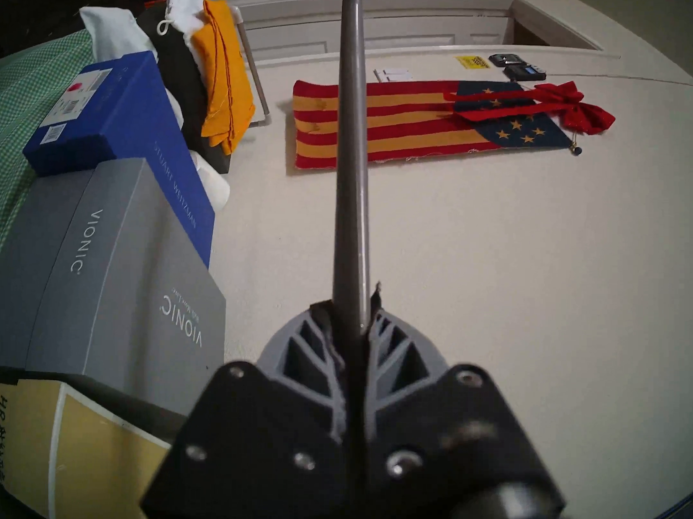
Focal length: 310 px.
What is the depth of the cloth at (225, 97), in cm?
54.7
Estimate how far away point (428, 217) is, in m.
0.625
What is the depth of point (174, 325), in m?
0.277
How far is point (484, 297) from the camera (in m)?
0.515
